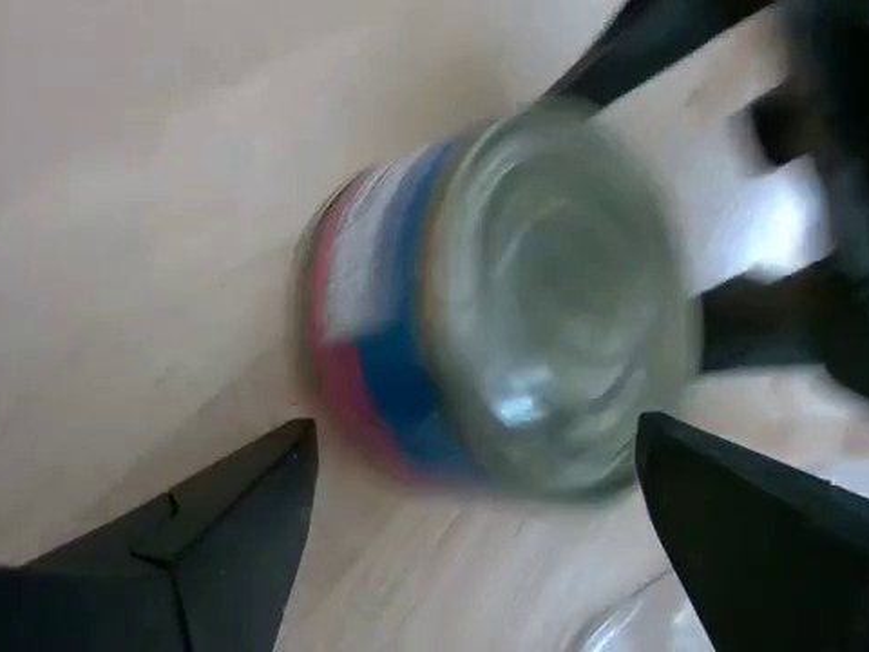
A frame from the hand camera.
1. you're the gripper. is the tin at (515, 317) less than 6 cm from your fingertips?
Yes
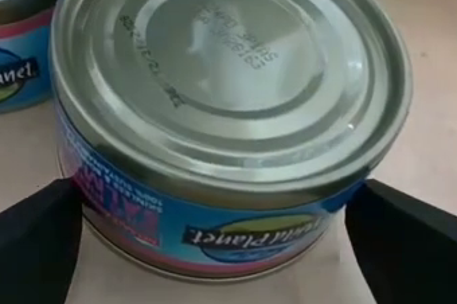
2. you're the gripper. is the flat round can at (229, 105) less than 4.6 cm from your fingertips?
Yes
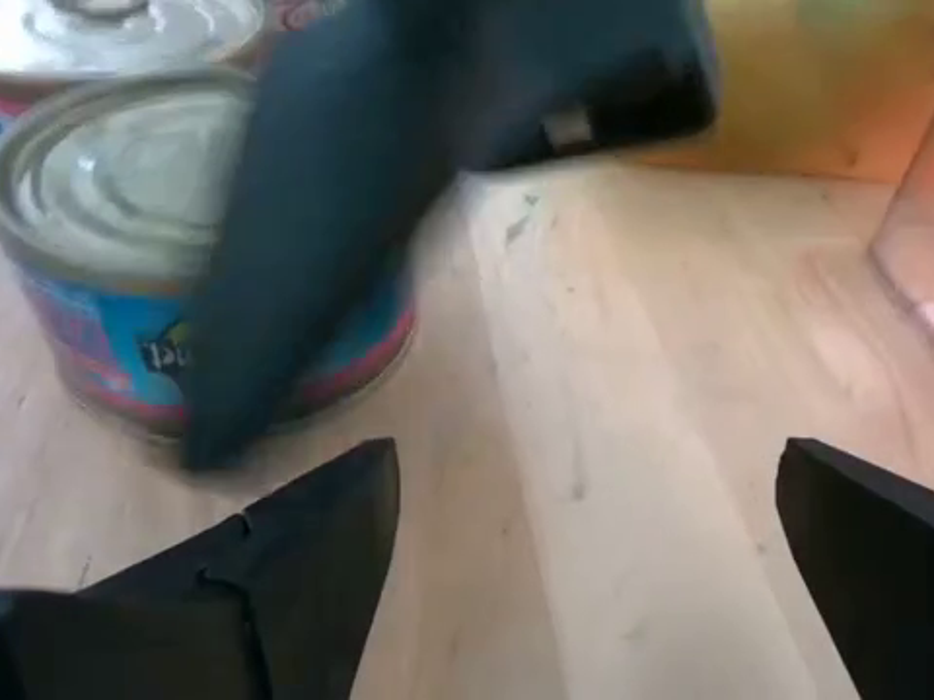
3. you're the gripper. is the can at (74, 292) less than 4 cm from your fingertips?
No
